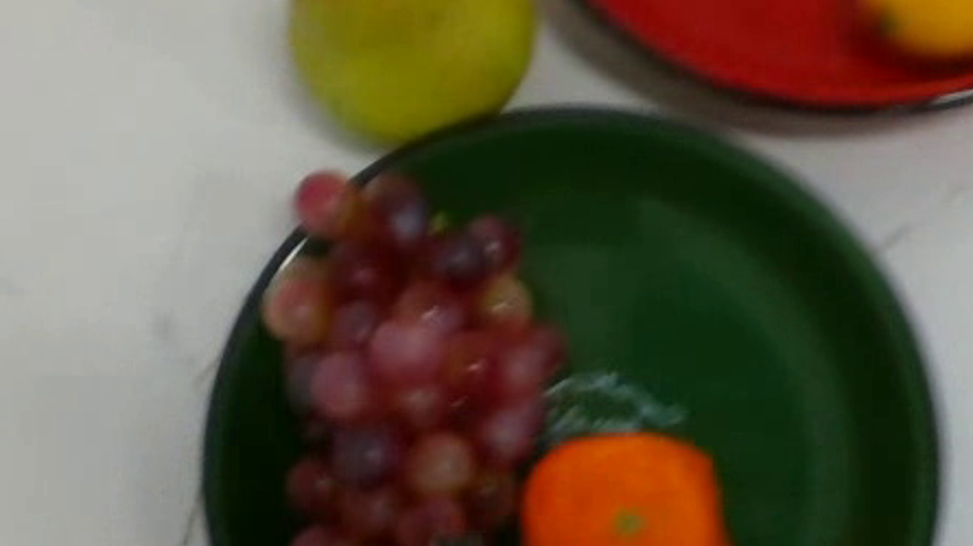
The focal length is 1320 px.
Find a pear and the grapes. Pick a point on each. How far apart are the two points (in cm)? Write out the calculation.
Pear: at (405, 16), depth ~ 37.9 cm
Grapes: at (401, 409), depth ~ 37.5 cm
Gap across the image ~ 11.3 cm
Depth gap = 37.9 - 37.5 = 0.4 cm
Total distance = sqrt(gap across the image**2 + depth gap**2) = sqrt(11.3**2 + 0.4**2) = 11.3 cm
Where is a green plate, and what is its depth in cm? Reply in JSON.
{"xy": [796, 365], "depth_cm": 40.8}
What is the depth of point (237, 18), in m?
0.475
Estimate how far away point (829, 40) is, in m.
0.437
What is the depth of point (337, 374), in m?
0.371
